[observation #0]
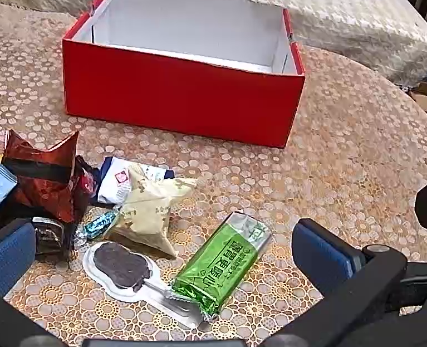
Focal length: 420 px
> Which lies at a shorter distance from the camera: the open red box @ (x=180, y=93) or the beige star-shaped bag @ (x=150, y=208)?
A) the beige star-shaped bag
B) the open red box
A)
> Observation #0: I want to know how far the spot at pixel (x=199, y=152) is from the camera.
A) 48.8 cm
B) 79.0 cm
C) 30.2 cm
A)
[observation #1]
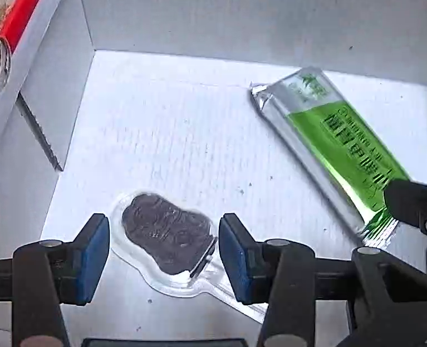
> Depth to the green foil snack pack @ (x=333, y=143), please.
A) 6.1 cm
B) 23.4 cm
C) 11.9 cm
B)
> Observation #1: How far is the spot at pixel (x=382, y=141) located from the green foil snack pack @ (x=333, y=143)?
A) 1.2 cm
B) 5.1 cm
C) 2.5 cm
B)
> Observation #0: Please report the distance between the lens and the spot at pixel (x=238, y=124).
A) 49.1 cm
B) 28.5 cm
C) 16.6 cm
A)
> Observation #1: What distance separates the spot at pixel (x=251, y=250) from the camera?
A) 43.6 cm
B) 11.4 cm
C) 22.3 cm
B)
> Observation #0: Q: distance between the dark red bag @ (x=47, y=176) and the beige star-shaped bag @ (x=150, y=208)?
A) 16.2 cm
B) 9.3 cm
B)
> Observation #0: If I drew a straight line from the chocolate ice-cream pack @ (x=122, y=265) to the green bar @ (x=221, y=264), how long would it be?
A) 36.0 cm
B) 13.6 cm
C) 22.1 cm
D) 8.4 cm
D)
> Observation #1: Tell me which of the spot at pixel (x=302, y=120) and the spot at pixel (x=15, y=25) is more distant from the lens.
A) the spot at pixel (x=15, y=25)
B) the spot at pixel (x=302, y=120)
B)
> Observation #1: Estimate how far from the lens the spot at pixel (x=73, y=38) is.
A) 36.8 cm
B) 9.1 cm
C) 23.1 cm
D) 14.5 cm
C)
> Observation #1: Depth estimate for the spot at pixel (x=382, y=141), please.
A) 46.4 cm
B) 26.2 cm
B)
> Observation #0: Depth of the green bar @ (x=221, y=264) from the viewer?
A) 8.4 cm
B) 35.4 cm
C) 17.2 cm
B)
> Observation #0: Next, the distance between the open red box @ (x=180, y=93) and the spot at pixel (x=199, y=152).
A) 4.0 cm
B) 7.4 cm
B)
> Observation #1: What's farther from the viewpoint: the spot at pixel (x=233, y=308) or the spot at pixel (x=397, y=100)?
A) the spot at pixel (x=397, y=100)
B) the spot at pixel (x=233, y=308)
A)
